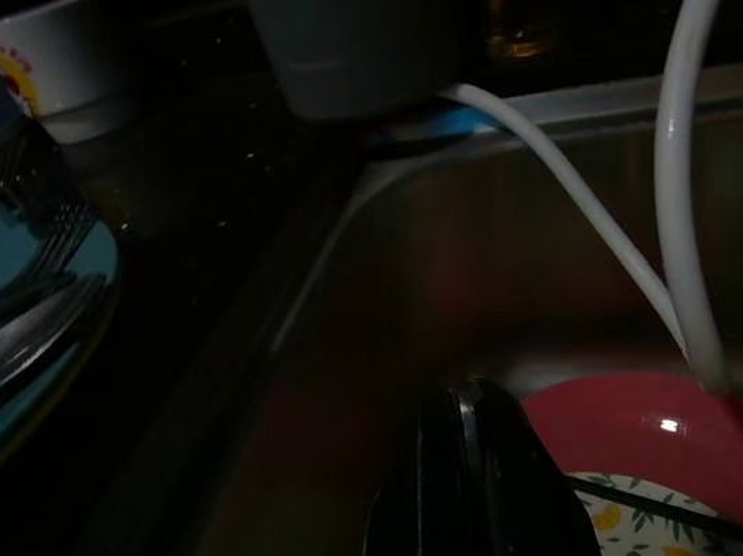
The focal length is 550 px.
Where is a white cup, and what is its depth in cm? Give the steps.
Pixel: (51, 51)
Endpoints: (11, 90), (113, 53)
Apparent size = √((113 - 11)² + (90 - 53)²) = 109 px
True size ≈ 7.1 cm
Distance from the camera = focal length × true size / apparent size = 550 × 7.1 / 109 = 35.8 cm
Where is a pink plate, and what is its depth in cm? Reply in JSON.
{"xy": [651, 427], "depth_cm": 34.0}
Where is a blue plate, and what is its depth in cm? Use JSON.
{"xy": [8, 245], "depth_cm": 22.8}
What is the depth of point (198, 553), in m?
0.165
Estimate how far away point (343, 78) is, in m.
0.293
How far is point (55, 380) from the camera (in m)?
0.148
